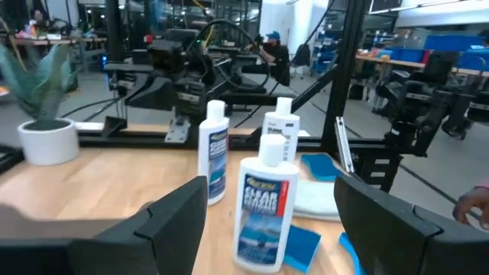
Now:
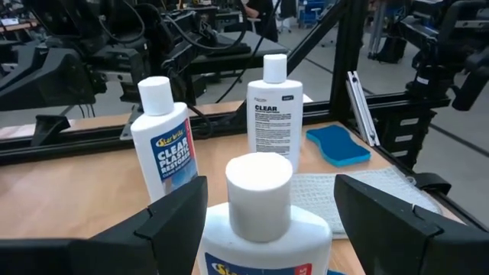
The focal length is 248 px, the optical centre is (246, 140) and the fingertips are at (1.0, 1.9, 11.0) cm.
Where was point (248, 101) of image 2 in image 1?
[264, 124]
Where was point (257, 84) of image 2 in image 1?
[271, 114]
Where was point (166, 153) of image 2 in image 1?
[214, 144]
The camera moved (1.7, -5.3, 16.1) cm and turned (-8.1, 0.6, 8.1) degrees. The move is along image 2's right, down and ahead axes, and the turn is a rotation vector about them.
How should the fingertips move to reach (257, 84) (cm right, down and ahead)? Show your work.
In image 1: (271, 114)
Lens distortion: small
Corrected for the turn = (271, 114) rotated by (8.1, -0.6, -8.1) degrees = (262, 75)
Shift in y = 75 - 84 = -9 px, too small to triangulate
Depth by eye ≈ 29.2 cm
Right of the camera = (x - centre x) · depth / focal length = (257 - 246) · 29.2 / 248 = 1.3 cm
Down from the camera = (y - centre y) · depth / focal length = (84 - 140) · 29.2 / 248 = -6.6 cm
From the fingertips = (right, down, depth) - fingertips = (1.3, -6.6, 29.2) - (1.0, 1.9, 11.0) = (0.3, -8.5, 18.2) cm
Between the fingers? no
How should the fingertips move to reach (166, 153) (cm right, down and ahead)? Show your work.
In image 1: (214, 144)
Lens distortion: small
Corrected for the turn = (214, 144) rotated by (8.1, -0.6, -8.1) degrees = (210, 114)
Shift in x = 210 - 166 = 44 px
Pixels from centre = 210 - 246 = -36 px
Depth = (focal length · move right - pixels from centre · move ahead) / shift = (248 · 1.7 - (-36) · 16.1) / 44 = (421.6 - (-579.6)) / 44 = 1001.2 / 44 = 22.8 cm
Right of the camera = (x - centre x) · depth / focal length = (166 - 246) · 22.8 / 248 = -7.4 cm
Down from the camera = (y - centre y) · depth / focal length = (153 - 140) · 22.8 / 248 = 1.2 cm
From the fingertips = (right, down, depth) - fingertips = (-7.4, 1.2, 22.8) - (1.0, 1.9, 11.0) = (-8.4, -0.7, 11.8) cm
Between the fingers? no
